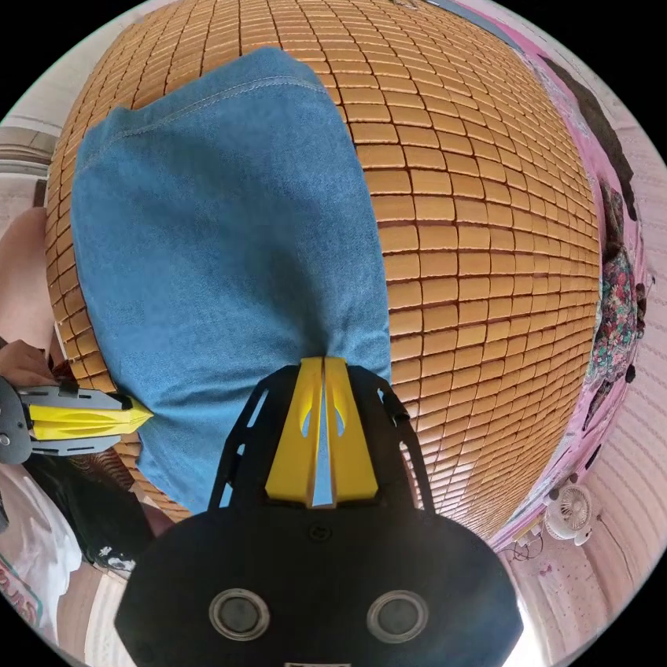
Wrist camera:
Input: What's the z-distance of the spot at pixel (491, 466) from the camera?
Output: 29.0 cm from the camera.
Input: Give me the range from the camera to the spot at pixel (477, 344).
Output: 20.8 cm, roughly.
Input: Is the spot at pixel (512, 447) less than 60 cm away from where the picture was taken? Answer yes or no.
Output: yes
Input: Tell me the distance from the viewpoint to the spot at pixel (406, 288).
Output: Its depth is about 17.5 cm.
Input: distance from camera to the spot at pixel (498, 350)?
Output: The camera is 21.5 cm from the spot at pixel (498, 350).
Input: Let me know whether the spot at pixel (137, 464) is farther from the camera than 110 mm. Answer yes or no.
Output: yes
